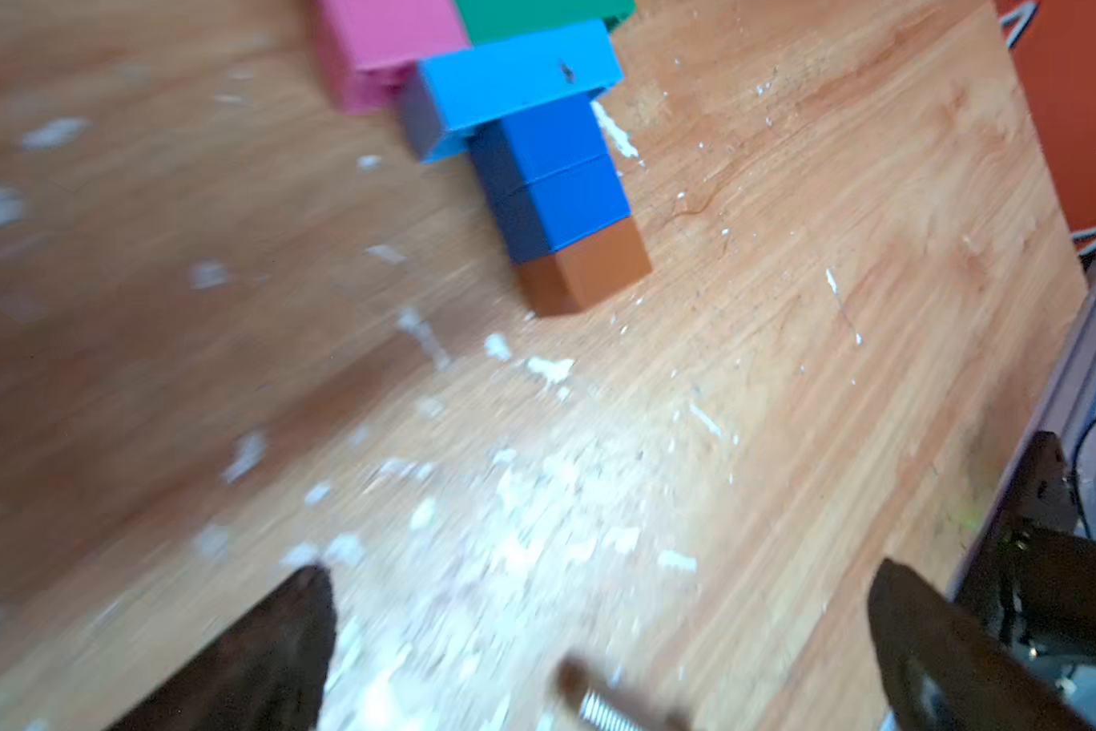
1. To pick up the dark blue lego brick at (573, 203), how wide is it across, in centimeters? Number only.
2.0
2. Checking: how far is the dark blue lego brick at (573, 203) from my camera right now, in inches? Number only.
6.5
